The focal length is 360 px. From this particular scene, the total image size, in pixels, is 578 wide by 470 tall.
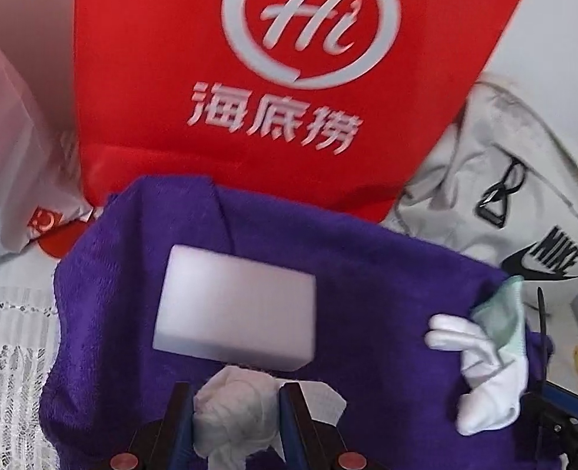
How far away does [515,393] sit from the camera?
0.670ft

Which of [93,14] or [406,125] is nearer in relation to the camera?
[93,14]

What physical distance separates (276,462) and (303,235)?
0.145 metres

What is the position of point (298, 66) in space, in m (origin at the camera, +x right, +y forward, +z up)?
(0.008, 0.175, 0.088)

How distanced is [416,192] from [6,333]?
33.5 cm

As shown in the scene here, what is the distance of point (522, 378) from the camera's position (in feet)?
0.689

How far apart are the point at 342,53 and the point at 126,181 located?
0.493 ft

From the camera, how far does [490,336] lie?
9.51 inches

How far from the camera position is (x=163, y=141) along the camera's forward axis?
0.655ft

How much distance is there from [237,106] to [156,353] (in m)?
0.140

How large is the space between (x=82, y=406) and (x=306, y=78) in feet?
0.618

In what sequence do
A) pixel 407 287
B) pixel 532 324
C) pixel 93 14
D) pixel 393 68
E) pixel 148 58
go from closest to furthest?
pixel 93 14 < pixel 148 58 < pixel 393 68 < pixel 407 287 < pixel 532 324

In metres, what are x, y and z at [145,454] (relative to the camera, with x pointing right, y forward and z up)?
(-0.033, 0.069, -0.052)

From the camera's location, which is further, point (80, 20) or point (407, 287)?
point (407, 287)

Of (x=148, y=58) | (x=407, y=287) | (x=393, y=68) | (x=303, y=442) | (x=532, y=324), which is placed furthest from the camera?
(x=532, y=324)

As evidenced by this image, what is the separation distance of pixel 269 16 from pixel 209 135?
7.9 centimetres

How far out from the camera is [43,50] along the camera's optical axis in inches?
8.16

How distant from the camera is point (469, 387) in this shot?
241 mm

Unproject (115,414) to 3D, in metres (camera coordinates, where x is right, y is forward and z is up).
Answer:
(-0.073, 0.127, -0.075)

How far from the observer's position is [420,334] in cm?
25.4

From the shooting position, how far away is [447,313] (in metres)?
0.279

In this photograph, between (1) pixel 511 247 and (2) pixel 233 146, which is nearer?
(2) pixel 233 146

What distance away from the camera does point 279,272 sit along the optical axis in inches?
7.62
